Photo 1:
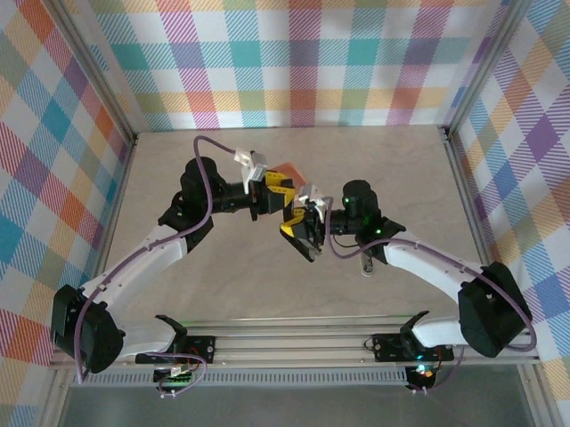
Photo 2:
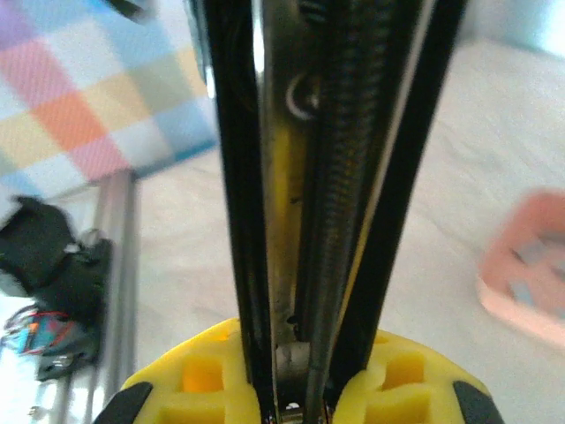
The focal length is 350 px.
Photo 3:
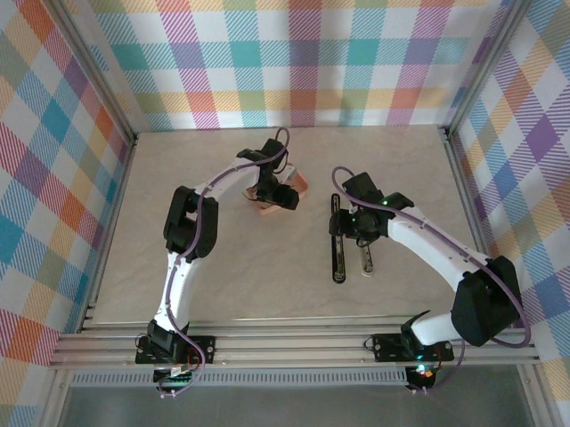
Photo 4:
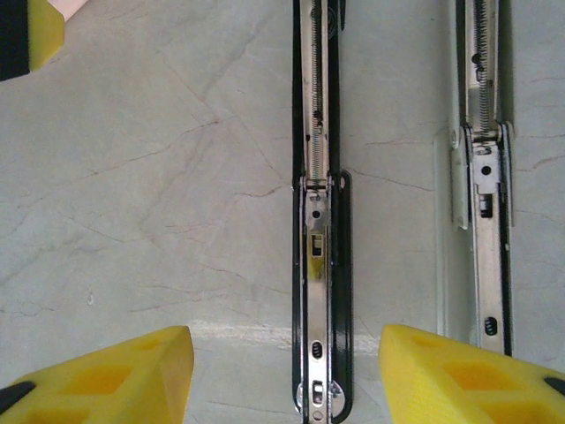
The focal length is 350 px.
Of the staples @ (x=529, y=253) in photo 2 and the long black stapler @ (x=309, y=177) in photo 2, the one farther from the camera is the staples.
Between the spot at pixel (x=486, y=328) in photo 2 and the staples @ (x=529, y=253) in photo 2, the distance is 88 millimeters.
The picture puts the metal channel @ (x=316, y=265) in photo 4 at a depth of 175 millimeters.
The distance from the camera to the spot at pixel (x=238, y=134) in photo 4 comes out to 206 millimeters.
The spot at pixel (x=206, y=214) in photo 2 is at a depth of 506 millimeters.
